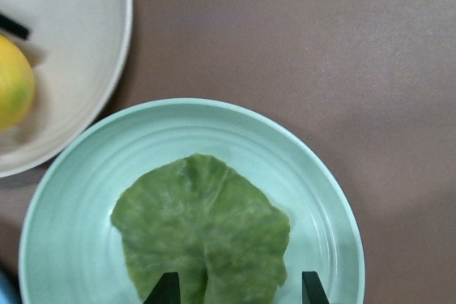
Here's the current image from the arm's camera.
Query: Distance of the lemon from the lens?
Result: Roughly 16.8 centimetres
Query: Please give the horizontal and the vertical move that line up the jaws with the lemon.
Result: Left: 12.1 centimetres; up: 10.9 centimetres
